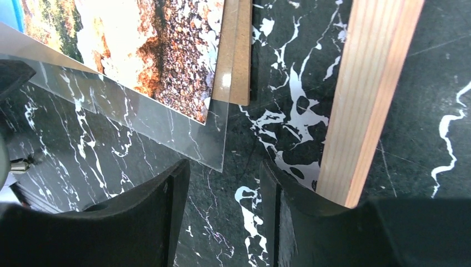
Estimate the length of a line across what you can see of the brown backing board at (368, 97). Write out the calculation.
Actual size ≈ 2.2 cm
Edges: (336, 87), (389, 104)
Size in the image = √((389 − 336)² + (104 − 87)²) = 56 px
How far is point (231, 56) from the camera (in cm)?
12.3
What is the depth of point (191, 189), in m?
0.20
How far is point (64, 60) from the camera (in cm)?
20.0
